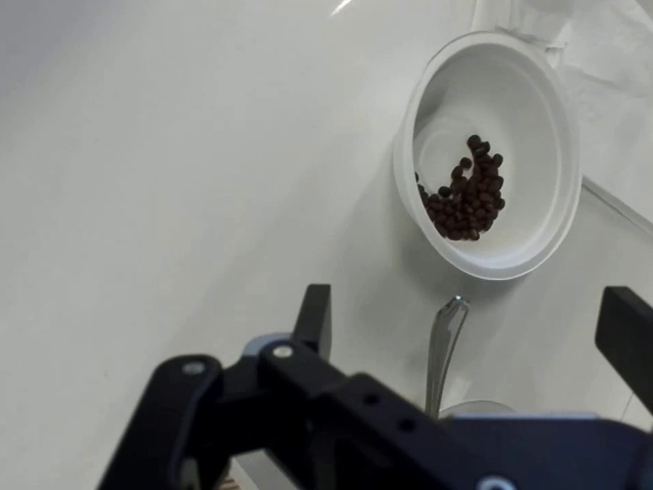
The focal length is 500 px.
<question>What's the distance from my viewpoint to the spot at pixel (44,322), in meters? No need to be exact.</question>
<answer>0.25 meters</answer>
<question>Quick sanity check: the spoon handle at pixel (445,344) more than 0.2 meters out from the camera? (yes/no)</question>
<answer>yes</answer>
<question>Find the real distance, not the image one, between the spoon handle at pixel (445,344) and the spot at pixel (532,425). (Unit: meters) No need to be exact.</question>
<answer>0.27 meters</answer>
